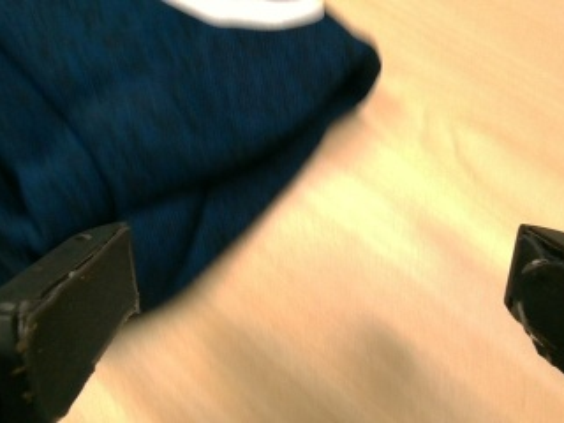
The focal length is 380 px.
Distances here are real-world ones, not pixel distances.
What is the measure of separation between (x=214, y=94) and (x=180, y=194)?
0.039 metres

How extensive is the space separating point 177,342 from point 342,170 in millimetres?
87

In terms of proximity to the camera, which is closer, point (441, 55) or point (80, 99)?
point (80, 99)

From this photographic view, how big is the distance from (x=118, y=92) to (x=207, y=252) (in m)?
0.066

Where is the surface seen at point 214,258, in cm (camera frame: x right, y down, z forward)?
(-2.4, 1.7, 13.6)

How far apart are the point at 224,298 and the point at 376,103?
0.103 meters

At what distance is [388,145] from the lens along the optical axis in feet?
0.515

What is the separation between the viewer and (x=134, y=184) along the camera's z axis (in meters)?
0.131

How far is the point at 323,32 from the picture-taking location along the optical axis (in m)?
0.155

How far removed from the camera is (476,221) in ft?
0.474

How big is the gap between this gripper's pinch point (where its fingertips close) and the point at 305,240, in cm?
2.8

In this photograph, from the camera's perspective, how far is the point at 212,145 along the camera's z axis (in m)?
0.138

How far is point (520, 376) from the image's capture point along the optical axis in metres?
0.123

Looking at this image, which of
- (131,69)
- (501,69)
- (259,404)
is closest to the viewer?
(259,404)

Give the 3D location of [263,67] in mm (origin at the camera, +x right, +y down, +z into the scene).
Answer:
(-7, -56, 148)

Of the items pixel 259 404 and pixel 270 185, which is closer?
pixel 259 404

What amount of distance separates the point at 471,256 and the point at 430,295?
0.073 ft

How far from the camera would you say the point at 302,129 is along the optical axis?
0.502 ft

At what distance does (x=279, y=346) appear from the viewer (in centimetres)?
12.5

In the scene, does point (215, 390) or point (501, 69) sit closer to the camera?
point (215, 390)

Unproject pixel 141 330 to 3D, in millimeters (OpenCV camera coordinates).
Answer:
(-46, 39, 126)

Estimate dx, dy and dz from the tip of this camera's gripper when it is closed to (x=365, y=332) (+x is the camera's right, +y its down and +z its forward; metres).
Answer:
(0.018, 0.034, 0.015)

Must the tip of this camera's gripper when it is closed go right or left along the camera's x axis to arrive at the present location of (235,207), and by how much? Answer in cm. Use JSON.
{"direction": "left", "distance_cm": 2.8}

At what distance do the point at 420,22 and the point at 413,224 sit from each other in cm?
10.8

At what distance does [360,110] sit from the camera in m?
0.163

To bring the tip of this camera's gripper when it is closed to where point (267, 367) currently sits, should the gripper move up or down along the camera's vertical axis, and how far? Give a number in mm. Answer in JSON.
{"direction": "down", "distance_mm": 43}

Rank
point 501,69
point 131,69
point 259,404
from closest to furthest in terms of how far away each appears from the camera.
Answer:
point 259,404, point 131,69, point 501,69
